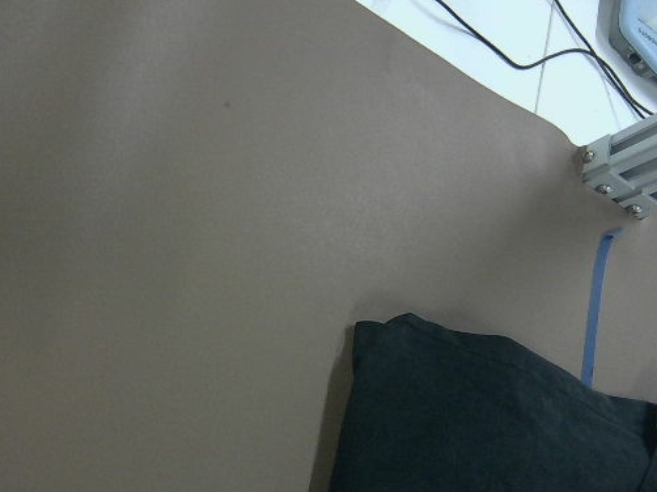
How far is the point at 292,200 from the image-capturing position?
1.081ft

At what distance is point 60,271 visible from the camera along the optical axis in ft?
0.869

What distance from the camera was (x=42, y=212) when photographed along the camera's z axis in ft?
0.880

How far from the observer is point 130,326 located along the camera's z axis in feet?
0.891

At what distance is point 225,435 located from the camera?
0.277 m

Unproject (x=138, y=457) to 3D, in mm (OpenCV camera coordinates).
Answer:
(-82, 91, 257)

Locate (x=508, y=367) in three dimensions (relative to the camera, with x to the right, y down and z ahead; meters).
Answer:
(0.107, 0.072, 0.360)

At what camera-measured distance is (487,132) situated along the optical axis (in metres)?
0.413

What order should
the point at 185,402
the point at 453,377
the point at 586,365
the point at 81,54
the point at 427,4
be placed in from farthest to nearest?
1. the point at 427,4
2. the point at 586,365
3. the point at 453,377
4. the point at 81,54
5. the point at 185,402

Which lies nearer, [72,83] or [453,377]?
[72,83]

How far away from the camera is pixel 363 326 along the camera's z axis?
0.323 m

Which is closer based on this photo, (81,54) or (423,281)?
(81,54)

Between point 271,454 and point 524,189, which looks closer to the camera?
point 271,454

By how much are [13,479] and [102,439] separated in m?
0.035

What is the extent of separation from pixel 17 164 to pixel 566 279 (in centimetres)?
33.4

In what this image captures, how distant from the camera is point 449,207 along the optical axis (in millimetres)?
380

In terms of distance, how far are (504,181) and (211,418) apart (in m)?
0.248

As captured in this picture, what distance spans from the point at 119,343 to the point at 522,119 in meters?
0.311

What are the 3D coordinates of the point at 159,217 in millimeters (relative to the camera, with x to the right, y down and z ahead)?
(-81, -13, 292)

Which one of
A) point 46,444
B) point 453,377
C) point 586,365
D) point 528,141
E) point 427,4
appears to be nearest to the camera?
point 46,444

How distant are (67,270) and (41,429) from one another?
68mm

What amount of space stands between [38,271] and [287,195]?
5.06 inches

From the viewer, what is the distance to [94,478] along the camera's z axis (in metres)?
0.247
